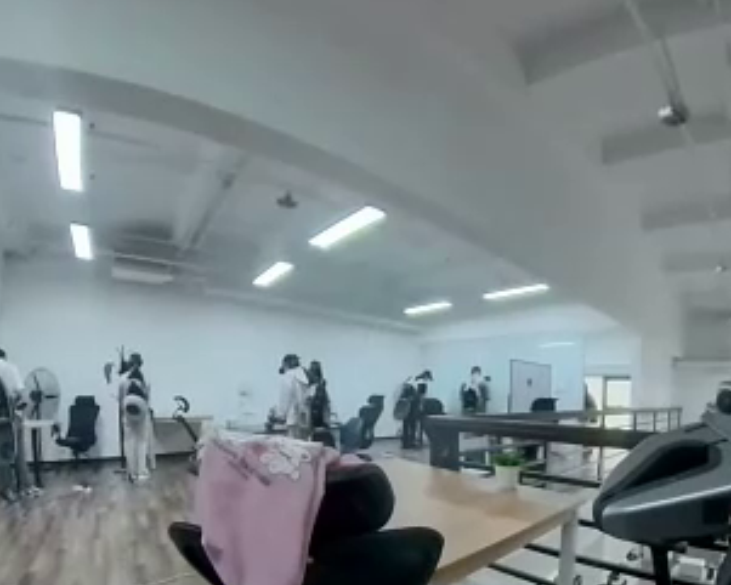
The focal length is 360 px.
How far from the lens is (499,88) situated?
8.169ft

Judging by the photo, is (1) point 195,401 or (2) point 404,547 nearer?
(2) point 404,547

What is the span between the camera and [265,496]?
42.8 centimetres

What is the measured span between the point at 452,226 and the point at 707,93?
226.7 centimetres

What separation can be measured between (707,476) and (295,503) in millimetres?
445

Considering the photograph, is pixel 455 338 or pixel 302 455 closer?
pixel 302 455

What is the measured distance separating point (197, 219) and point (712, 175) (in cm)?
589.8

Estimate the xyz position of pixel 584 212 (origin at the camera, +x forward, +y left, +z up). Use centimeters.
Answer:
(310.1, -192.5, 86.1)

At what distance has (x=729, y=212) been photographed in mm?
2789

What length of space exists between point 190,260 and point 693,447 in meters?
6.709

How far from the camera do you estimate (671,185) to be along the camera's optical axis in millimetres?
2968

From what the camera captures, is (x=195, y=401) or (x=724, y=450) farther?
(x=195, y=401)

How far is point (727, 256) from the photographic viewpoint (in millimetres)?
3318

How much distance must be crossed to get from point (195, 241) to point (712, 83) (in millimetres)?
6143

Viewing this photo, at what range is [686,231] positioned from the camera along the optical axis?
3352 mm

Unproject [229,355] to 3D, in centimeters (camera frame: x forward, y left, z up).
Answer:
(627.4, 221.8, -92.4)

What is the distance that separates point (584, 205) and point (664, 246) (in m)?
1.823

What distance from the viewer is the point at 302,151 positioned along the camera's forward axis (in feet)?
5.749

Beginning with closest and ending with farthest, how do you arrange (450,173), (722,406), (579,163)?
(722,406) → (450,173) → (579,163)

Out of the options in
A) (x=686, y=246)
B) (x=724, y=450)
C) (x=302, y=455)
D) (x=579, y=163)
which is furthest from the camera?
(x=686, y=246)

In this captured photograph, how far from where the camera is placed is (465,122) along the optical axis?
7.487 ft

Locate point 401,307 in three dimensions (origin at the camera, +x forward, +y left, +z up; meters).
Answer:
(6.163, -0.573, -0.226)

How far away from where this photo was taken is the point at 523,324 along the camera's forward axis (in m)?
5.393
